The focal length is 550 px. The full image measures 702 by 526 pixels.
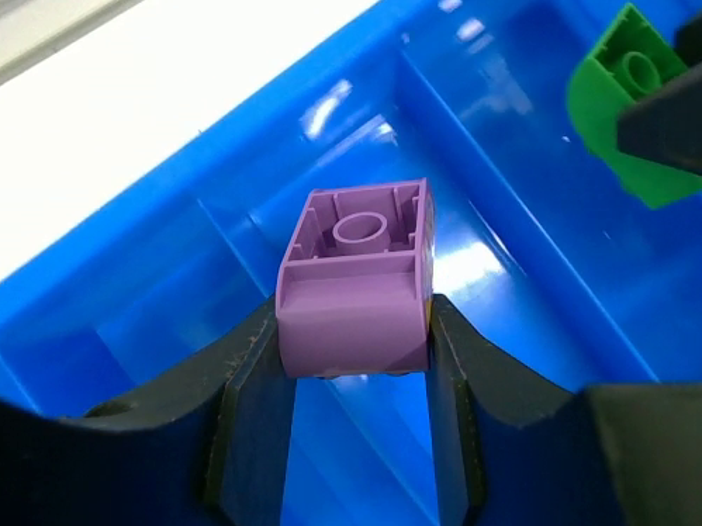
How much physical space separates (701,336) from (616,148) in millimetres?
123

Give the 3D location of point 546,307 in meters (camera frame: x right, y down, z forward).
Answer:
(0.081, 0.018, 0.224)

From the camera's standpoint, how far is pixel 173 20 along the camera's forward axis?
0.791 feet

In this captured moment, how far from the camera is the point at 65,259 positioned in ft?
0.515

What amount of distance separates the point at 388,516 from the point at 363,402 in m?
0.048

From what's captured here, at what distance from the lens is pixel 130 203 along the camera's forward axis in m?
0.155

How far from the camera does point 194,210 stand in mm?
180

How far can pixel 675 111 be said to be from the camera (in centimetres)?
11.8

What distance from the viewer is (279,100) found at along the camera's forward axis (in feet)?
0.498

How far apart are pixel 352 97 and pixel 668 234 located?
144 millimetres

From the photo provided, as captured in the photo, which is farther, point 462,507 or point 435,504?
point 435,504

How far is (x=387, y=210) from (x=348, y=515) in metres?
0.146

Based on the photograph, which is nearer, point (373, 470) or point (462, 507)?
point (462, 507)

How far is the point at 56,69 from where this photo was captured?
246mm

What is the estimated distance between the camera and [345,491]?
231 millimetres

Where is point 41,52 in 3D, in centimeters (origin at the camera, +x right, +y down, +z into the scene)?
(-14.0, -9.5, 25.1)

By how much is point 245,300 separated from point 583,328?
139 millimetres

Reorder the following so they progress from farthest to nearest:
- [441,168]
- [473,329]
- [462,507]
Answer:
[441,168]
[473,329]
[462,507]

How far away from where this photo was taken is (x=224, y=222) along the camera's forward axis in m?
0.217

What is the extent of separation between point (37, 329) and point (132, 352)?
5.4cm

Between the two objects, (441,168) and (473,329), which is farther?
(441,168)

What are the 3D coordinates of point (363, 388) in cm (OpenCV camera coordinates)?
(0.5, 5.1, 22.9)

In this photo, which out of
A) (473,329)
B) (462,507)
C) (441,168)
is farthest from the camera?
(441,168)
